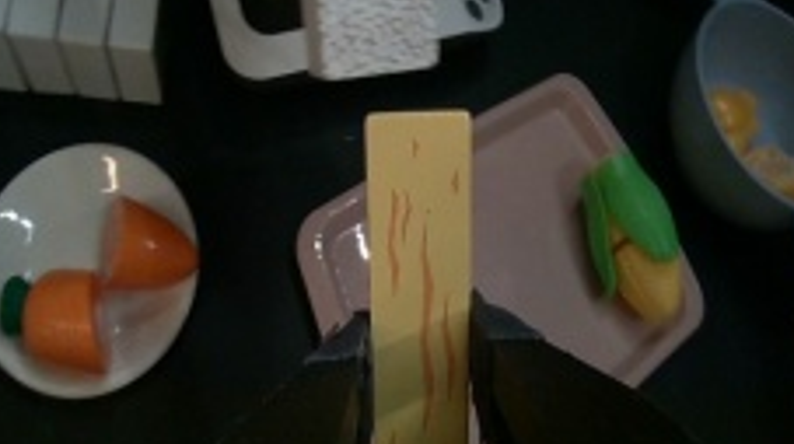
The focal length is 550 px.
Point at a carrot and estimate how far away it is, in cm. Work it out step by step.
Pixel: (92, 295)
Endpoints: (1, 321), (96, 321)
Span in pixels = 96 − 1 = 95 px
Physical span ≈ 4.6 cm
Distance from the camera = focal length × physical span ÷ span in pixels = 550 × 4.6 ÷ 95 = 26.6 cm
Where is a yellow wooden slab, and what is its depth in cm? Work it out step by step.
Pixel: (417, 295)
Endpoints: (372, 304), (470, 304)
Span in pixels = 470 − 372 = 98 px
Physical span ≈ 2.3 cm
Distance from the camera = focal length × physical span ÷ span in pixels = 550 × 2.3 ÷ 98 = 12.9 cm
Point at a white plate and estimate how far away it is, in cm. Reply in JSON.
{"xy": [36, 222], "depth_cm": 28.5}
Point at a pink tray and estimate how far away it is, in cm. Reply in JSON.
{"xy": [522, 211], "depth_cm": 36.7}
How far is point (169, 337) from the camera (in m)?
0.279
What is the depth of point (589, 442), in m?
0.081
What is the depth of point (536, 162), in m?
0.384
